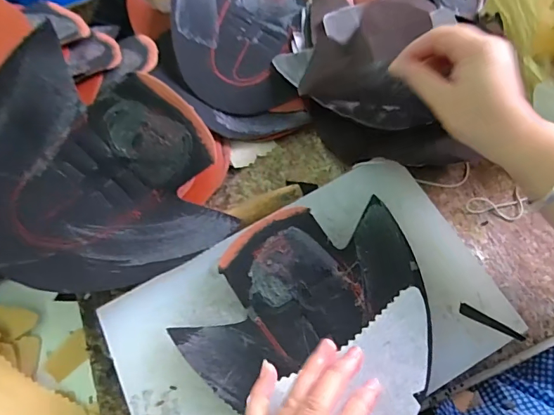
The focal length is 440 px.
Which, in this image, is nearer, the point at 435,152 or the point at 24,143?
the point at 24,143

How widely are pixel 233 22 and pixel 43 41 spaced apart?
214mm

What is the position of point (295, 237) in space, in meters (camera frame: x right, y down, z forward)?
(0.017, 0.025, 0.366)

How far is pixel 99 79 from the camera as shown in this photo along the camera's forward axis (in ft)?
1.299

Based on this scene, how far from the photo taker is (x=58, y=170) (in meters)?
0.359

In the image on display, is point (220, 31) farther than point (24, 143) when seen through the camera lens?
Yes

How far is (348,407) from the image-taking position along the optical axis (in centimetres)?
25.9

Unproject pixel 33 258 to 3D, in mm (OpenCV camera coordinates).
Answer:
(-185, 40, 366)

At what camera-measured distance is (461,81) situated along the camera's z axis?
303mm

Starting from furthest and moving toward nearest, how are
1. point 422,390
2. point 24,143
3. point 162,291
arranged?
point 162,291
point 24,143
point 422,390

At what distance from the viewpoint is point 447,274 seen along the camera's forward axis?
34.4 centimetres

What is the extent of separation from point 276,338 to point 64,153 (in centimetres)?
21.6

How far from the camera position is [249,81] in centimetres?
48.0

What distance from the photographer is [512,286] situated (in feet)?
1.187

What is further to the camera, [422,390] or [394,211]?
[394,211]

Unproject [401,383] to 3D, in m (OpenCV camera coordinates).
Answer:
(0.093, 0.131, 0.315)

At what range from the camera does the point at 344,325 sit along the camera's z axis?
0.342m

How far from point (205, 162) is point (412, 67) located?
183 millimetres

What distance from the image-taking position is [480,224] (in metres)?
0.390

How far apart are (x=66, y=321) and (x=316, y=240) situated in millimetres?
272

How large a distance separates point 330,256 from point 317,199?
61mm

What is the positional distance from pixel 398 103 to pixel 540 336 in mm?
247

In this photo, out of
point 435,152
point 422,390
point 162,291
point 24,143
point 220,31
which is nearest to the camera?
point 422,390
